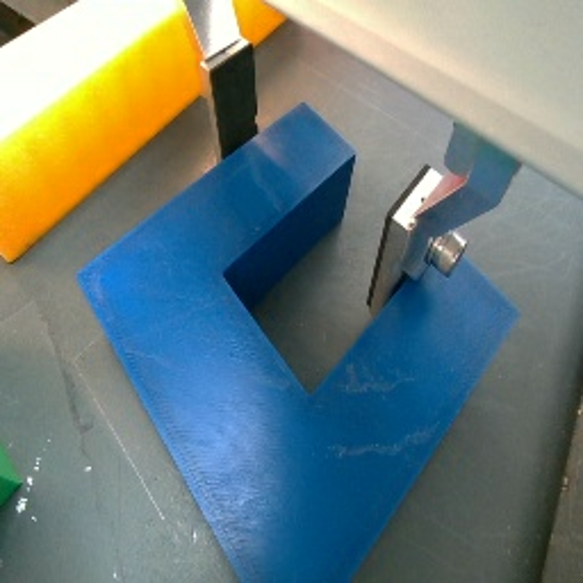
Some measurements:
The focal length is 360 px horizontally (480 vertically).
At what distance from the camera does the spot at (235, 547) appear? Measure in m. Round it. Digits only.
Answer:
0.10
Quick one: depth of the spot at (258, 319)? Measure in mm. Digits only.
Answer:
140
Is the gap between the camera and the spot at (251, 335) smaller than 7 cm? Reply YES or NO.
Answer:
NO
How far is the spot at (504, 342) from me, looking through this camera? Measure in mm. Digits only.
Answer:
141
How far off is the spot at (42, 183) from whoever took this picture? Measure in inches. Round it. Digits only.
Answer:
6
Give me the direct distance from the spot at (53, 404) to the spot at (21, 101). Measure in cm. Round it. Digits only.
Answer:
8
